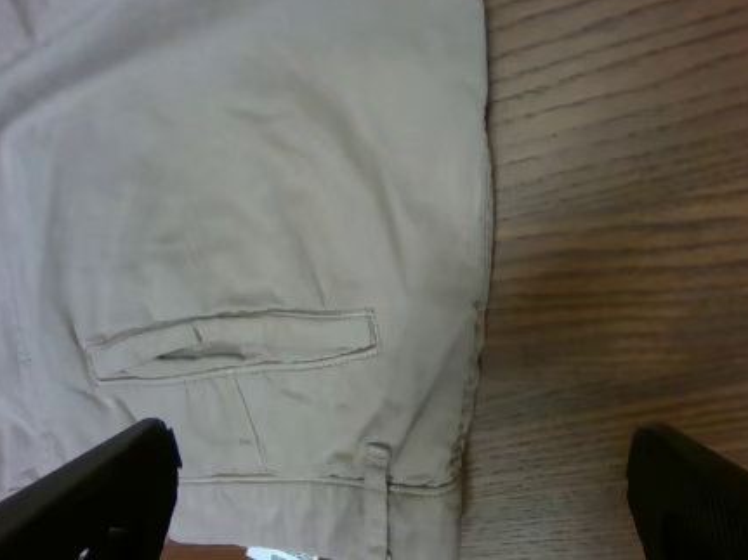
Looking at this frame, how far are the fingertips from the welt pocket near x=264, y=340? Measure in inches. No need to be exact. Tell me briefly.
Approximately 8 inches.
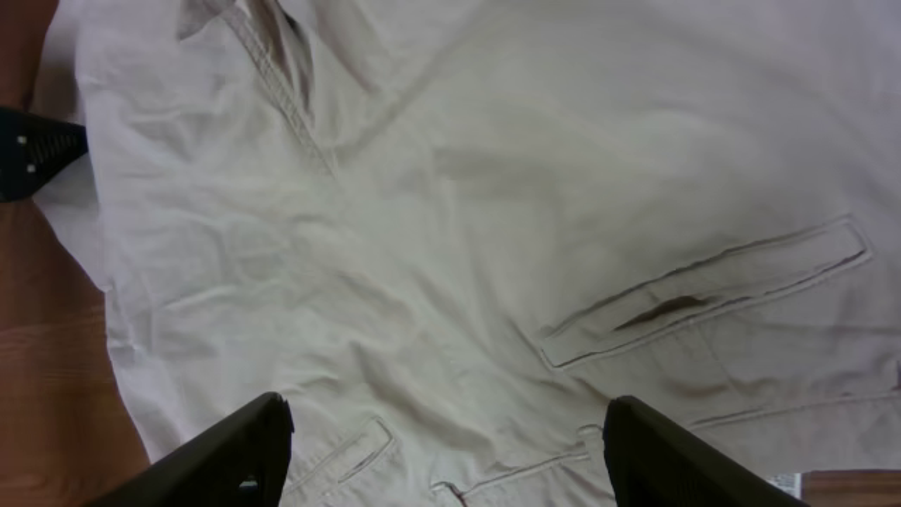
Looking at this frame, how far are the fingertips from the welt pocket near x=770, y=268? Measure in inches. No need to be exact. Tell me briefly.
Approximately 8 inches.
